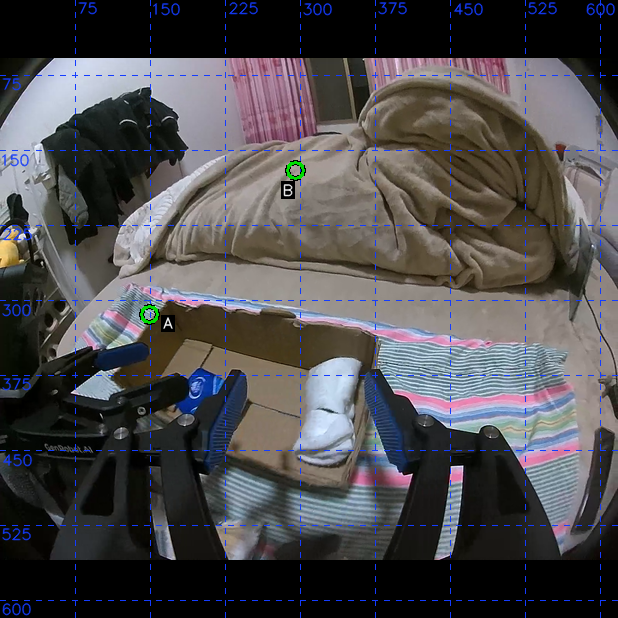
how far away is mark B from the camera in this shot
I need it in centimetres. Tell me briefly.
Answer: Around 43.2 centimeters.
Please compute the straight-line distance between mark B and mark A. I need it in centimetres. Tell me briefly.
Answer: Approximately 40.5 centimeters.
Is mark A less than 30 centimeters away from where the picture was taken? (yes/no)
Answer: no
